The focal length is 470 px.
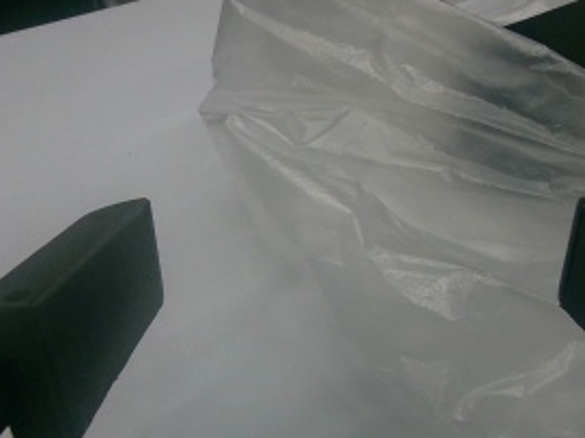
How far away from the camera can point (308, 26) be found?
0.144m

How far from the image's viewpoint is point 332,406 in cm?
14.1

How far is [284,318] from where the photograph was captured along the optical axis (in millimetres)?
166

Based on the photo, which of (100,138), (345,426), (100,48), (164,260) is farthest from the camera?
(100,48)

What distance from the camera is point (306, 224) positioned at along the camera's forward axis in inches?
5.43

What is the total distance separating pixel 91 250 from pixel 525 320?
3.84 inches

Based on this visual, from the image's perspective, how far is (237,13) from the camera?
163 millimetres

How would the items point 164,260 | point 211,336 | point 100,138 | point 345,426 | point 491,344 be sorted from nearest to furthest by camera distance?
1. point 491,344
2. point 345,426
3. point 211,336
4. point 164,260
5. point 100,138

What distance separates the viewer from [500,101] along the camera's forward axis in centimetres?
12.1

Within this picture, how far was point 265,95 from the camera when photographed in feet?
0.521

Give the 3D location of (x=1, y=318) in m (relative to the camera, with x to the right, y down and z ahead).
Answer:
(-0.040, 0.014, 0.067)

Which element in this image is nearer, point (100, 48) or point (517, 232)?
point (517, 232)

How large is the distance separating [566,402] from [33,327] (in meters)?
0.118

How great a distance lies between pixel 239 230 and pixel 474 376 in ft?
0.378

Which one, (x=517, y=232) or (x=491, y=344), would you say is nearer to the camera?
(x=491, y=344)

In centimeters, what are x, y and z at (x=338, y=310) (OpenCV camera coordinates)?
(1.3, 2.6, 13.3)

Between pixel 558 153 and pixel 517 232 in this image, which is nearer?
pixel 558 153

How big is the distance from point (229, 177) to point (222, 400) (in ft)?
0.366

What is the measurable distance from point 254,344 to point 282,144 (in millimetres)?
68

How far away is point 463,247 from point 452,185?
0.032m

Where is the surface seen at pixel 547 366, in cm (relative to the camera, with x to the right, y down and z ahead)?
(6.2, 3.6, 10.8)

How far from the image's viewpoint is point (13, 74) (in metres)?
0.328

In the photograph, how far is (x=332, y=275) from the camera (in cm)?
13.2
